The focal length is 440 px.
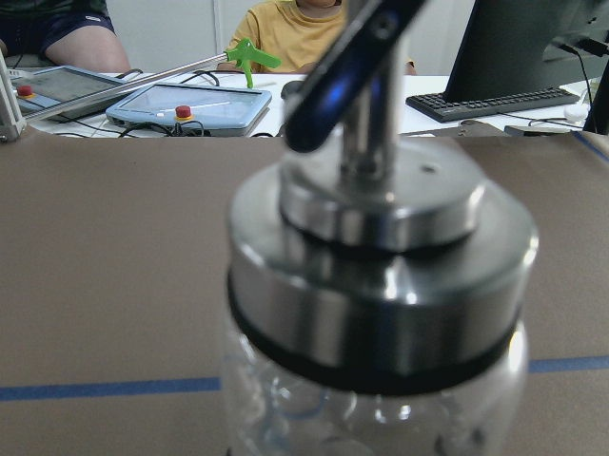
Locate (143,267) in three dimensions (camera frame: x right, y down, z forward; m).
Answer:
(-0.138, 0.035, 0.375)

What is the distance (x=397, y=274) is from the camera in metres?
0.220

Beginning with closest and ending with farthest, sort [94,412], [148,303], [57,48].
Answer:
1. [94,412]
2. [148,303]
3. [57,48]

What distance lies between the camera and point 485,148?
609mm

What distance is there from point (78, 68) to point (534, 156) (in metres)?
1.058

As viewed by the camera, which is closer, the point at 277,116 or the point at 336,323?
the point at 336,323

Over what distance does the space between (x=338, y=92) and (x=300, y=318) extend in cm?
11.0

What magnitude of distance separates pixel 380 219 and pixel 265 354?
96mm

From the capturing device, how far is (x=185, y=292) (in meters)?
0.351

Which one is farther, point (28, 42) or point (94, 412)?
point (28, 42)

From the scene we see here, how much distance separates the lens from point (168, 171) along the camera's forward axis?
1.708ft

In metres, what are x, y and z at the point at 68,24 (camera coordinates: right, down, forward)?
(-0.732, -0.625, 1.350)

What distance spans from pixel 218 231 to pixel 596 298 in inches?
13.17

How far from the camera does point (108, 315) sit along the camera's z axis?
0.328 metres

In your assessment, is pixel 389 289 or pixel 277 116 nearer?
pixel 389 289

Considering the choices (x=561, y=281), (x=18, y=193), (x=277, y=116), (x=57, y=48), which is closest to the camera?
(x=561, y=281)

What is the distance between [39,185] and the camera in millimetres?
482

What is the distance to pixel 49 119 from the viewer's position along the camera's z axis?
2.836 feet

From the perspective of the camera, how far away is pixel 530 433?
262 mm

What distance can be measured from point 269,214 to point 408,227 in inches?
3.18

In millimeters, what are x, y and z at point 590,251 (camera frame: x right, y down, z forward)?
(272, 24, 419)

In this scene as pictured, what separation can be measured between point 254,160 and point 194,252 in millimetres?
194

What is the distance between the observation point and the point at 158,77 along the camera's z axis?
0.986m
